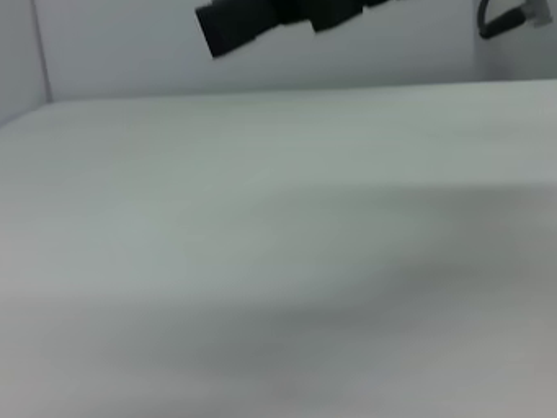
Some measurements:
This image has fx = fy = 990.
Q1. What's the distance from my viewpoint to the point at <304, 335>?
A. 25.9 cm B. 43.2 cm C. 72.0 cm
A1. B. 43.2 cm

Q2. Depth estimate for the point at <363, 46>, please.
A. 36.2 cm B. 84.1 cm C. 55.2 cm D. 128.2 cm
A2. B. 84.1 cm

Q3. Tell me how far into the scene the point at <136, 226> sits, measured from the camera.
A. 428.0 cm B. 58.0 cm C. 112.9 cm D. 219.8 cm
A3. B. 58.0 cm

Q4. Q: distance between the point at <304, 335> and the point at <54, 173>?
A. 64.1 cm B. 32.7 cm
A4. B. 32.7 cm

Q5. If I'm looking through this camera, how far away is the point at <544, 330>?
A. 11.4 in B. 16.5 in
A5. B. 16.5 in

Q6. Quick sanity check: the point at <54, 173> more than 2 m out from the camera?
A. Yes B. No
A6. B. No

